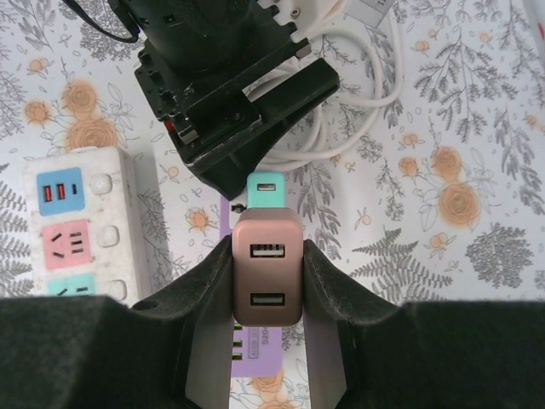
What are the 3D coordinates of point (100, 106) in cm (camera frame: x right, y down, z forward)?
(-15.8, -8.8, 30.3)

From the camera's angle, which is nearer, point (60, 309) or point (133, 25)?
point (60, 309)

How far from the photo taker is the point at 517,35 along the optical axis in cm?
34.4

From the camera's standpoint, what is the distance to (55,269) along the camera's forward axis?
251 millimetres

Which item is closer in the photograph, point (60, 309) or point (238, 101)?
point (60, 309)

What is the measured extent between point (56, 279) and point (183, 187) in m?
0.120

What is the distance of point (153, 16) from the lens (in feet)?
0.498

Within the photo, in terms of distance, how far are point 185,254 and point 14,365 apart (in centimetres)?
26.5

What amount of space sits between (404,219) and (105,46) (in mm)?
322

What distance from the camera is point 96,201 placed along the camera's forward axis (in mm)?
260

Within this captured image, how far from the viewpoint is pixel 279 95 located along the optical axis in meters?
0.195

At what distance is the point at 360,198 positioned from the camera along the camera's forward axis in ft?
1.006

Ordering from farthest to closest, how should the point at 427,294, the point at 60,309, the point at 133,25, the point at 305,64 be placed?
1. the point at 305,64
2. the point at 427,294
3. the point at 133,25
4. the point at 60,309

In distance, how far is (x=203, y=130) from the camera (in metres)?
0.191

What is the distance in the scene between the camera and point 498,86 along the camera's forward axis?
1.095ft

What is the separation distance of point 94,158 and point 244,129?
14.9 cm

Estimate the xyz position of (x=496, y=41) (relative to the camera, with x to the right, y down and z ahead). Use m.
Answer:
(0.229, -0.166, 0.341)

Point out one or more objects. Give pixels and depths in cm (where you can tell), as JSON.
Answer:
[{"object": "teal plug", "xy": [266, 182], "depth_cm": 23.6}, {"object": "flowered table", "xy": [477, 170], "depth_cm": 31.8}, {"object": "rose-coloured plug", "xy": [266, 282], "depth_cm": 9.3}, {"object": "white power strip", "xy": [77, 231], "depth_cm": 25.6}, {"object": "purple power strip", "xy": [256, 362]}]
